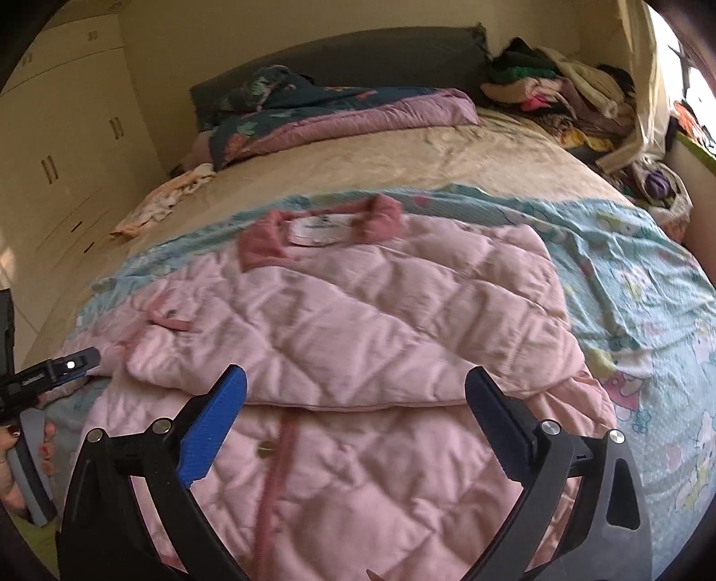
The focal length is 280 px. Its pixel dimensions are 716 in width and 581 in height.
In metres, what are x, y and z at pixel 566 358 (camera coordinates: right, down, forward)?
(0.162, 0.050, 0.161)

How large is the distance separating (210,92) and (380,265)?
7.039ft

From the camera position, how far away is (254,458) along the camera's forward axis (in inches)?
6.57

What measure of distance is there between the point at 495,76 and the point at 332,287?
1800 millimetres

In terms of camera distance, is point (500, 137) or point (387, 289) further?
point (500, 137)

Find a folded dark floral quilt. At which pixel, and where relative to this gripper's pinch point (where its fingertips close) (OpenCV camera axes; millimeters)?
(322,116), offset (-136, -756, 820)

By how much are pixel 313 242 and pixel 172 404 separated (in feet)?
0.906

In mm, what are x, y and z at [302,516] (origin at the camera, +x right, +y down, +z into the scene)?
(-34, 144, 130)

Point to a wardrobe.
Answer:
(58, 157)

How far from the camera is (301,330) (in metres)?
0.212

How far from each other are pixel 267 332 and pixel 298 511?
0.144 metres

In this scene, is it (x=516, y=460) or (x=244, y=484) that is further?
(x=244, y=484)

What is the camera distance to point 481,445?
5.85 inches

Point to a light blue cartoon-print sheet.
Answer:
(649, 277)

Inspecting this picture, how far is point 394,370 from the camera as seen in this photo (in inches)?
6.98

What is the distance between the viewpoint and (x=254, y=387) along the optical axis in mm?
186

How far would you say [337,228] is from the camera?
38.1 cm

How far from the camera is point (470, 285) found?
0.219m

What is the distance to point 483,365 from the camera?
17.2 cm

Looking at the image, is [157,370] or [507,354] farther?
[157,370]
